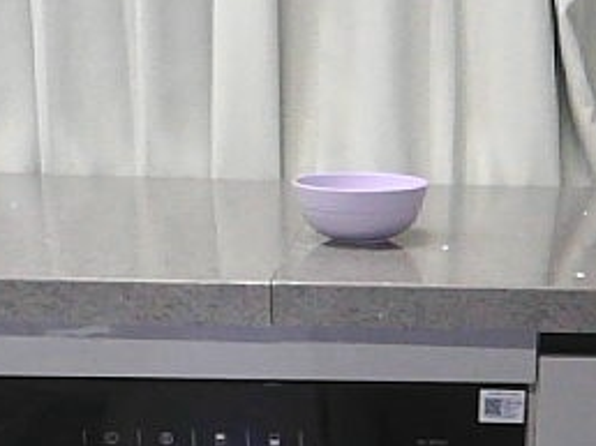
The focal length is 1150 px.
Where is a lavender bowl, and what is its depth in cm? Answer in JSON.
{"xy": [347, 204], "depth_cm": 108.0}
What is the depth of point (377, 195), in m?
1.077
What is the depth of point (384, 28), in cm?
152.3
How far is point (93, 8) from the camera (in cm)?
152.6
